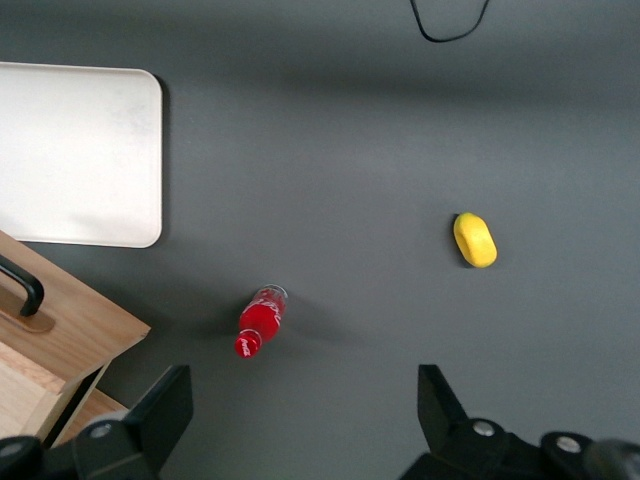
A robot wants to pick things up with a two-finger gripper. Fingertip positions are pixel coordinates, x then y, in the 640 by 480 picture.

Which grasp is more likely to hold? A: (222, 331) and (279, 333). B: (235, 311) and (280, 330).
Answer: A

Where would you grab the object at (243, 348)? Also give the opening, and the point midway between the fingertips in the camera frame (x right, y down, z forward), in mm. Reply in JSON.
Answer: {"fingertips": [[231, 336], [271, 337]], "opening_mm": 48, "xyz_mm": [-89, 117, 465]}

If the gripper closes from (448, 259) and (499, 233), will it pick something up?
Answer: Yes

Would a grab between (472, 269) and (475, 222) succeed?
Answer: No

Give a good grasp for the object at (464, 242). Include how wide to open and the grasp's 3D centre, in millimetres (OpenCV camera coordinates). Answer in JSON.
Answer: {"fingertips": [[444, 244], [498, 233]], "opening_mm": 84, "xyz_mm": [224, -2, 586]}

